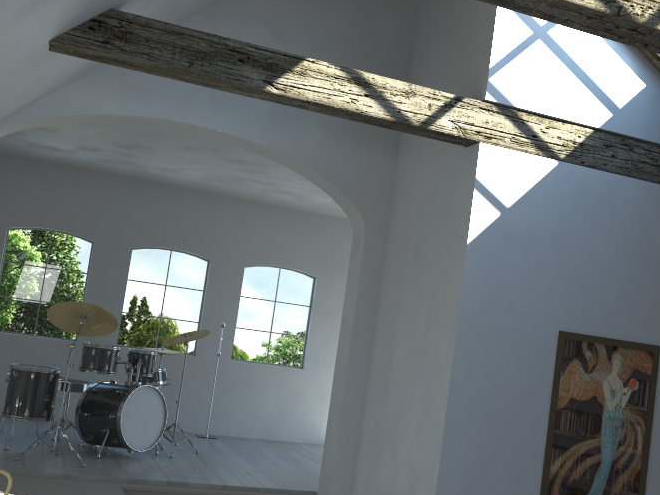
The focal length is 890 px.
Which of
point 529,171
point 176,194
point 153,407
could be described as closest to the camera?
point 529,171

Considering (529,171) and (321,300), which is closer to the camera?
(529,171)

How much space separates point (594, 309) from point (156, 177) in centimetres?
645

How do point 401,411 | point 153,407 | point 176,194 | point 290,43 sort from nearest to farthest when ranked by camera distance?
point 401,411 → point 290,43 → point 153,407 → point 176,194

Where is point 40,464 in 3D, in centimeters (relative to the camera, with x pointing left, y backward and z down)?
(240, -748, 180)

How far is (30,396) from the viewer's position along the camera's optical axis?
8126mm

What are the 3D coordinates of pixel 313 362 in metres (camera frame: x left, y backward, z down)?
(0.21, -11.38, 1.48)

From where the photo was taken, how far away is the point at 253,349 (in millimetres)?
11260

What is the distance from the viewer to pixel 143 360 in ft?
28.8

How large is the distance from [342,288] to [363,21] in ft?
18.7

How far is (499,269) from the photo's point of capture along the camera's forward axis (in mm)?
5069

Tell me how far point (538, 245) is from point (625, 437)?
130 cm

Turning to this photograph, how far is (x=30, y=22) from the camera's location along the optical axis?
3936 millimetres

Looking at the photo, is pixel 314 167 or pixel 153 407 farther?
pixel 153 407

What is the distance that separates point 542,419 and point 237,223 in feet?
21.8

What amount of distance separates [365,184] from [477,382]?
182cm

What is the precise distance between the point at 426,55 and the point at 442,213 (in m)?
1.31

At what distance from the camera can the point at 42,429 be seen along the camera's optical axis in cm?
955

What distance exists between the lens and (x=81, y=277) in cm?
1067

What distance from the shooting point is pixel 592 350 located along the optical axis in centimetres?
523

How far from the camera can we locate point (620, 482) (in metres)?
5.24

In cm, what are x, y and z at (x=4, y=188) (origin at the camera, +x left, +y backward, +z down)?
(370, -1037, -67)

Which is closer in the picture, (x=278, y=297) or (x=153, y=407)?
(x=153, y=407)
